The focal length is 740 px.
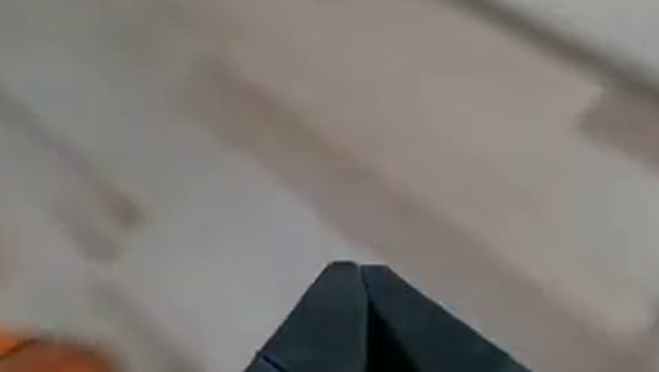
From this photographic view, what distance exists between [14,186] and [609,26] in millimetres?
277

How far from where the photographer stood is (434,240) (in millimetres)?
286

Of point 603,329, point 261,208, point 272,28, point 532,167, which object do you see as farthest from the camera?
point 272,28

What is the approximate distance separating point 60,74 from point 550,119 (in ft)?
0.778

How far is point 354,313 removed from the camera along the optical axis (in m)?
0.087

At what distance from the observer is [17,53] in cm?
38.1

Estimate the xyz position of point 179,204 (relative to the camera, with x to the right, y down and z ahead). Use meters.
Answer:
(-0.066, 0.008, 0.322)

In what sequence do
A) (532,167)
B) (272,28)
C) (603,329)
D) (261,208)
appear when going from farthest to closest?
(272,28) → (261,208) → (532,167) → (603,329)

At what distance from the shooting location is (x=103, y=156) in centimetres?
34.2

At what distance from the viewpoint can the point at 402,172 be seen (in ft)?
0.982

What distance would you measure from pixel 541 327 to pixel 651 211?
5.7 centimetres

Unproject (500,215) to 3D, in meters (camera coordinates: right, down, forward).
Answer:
(0.064, 0.011, 0.283)

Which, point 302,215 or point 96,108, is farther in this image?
point 96,108

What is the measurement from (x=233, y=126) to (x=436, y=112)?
0.090 m

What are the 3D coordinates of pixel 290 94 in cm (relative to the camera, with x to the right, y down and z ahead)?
(-1.7, -4.0, 32.6)

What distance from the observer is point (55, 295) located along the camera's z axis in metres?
0.323

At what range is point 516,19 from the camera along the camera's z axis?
0.309 m

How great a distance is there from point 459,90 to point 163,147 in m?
0.135

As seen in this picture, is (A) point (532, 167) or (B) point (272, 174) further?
(B) point (272, 174)

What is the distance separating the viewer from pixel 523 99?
29.6cm

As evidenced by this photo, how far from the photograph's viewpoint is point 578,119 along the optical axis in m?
0.287

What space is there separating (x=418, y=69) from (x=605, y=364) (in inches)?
5.34

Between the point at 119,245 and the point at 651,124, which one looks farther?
the point at 119,245
